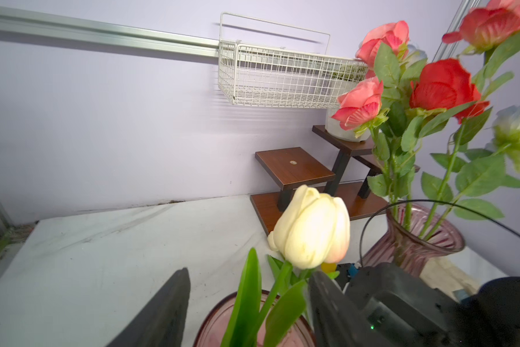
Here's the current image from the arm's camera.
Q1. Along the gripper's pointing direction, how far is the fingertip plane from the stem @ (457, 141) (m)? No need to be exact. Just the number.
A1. 0.20

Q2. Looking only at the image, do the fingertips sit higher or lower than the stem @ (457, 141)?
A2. lower

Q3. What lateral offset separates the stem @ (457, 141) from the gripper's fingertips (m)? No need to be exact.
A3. 0.29 right

